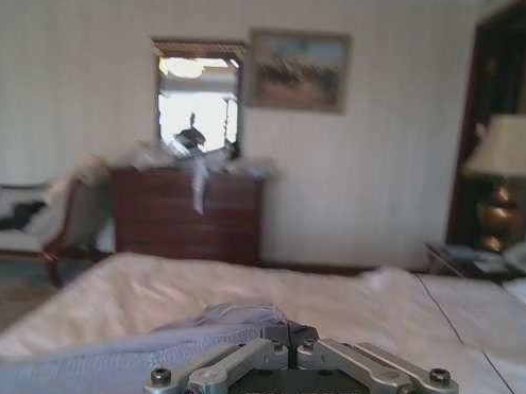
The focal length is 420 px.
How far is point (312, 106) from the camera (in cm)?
344.2
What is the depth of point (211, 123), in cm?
347.5
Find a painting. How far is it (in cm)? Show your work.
Pixel: (299, 69)
Endpoints: (249, 66), (347, 73)
Span in pixels = sqrt((347 - 249)^2 + (73 - 66)^2) = 98 px
Actual span ≈ 79.6 cm
Depth = focal length * actual span / span in pixels = 420 * 79.6 / 98 = 341.1 cm
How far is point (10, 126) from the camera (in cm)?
359.9
